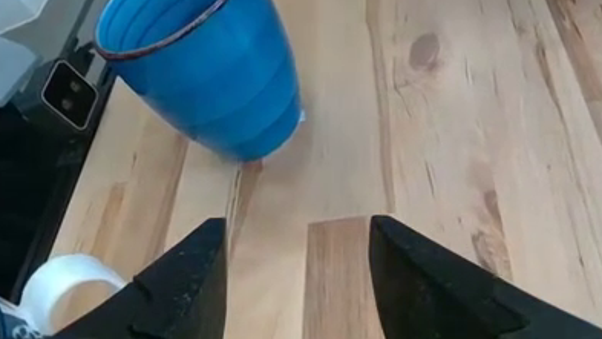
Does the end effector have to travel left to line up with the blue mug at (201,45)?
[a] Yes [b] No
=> [a]
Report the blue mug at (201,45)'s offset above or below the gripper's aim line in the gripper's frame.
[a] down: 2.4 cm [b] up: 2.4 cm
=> [b]
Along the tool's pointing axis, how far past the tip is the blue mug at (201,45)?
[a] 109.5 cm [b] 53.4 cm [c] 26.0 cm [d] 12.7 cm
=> [d]
